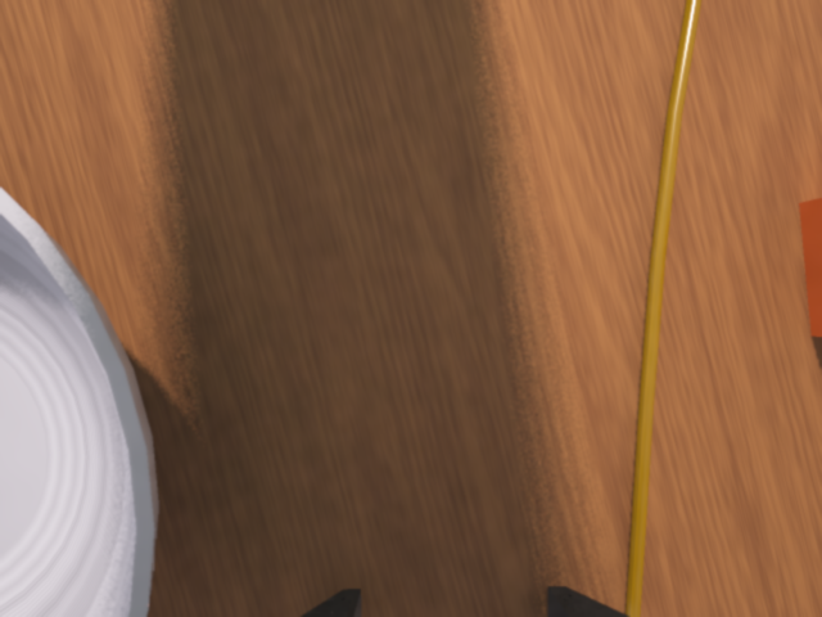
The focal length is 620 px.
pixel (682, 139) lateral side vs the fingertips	right
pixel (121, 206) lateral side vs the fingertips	left
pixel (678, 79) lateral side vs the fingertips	right
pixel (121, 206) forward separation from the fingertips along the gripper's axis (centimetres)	0.6
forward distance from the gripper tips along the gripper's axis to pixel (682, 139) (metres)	0.008
